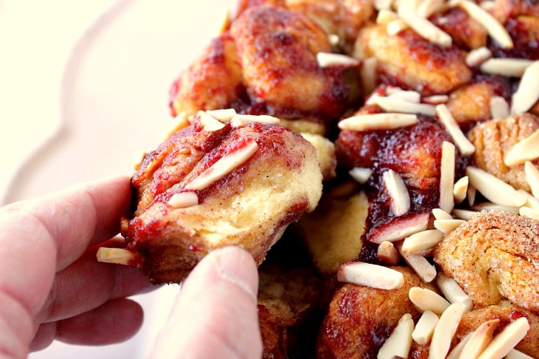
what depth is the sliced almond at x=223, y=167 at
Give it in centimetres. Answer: approximately 19.1 centimetres
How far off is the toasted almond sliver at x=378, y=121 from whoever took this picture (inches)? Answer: approximately 8.8 inches
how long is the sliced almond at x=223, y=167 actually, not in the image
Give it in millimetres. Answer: approximately 19 millimetres
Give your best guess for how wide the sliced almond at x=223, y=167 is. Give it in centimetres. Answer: approximately 0.4 centimetres
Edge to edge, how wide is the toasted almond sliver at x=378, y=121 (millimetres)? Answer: approximately 4 millimetres
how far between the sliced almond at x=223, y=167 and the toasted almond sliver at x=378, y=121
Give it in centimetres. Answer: approximately 5.4 centimetres
